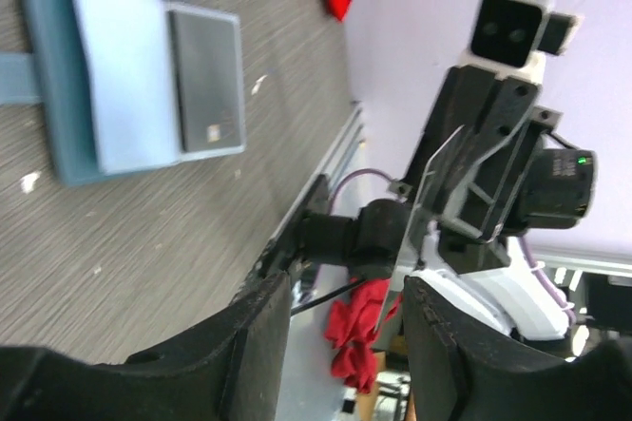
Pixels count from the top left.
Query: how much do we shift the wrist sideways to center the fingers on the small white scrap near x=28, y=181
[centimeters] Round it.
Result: Left 15 centimeters
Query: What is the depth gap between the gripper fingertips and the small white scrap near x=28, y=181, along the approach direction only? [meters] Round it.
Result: Approx. 0.06 meters
